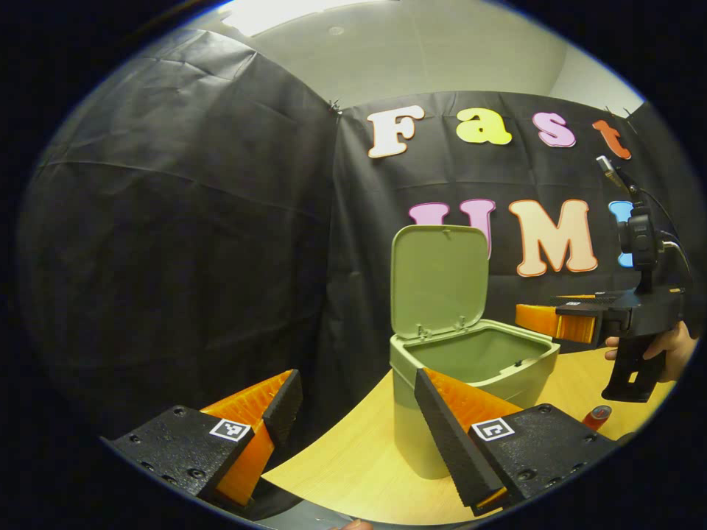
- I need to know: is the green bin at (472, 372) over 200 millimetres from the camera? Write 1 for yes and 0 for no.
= 1
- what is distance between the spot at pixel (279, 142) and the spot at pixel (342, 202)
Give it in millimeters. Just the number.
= 415
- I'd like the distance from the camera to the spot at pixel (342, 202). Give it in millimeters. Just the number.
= 948
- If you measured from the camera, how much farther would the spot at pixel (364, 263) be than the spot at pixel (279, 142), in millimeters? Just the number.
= 334
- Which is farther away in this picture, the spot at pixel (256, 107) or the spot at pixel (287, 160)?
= spot at pixel (287, 160)
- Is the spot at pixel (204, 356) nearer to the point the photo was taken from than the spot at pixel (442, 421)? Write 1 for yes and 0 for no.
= 0
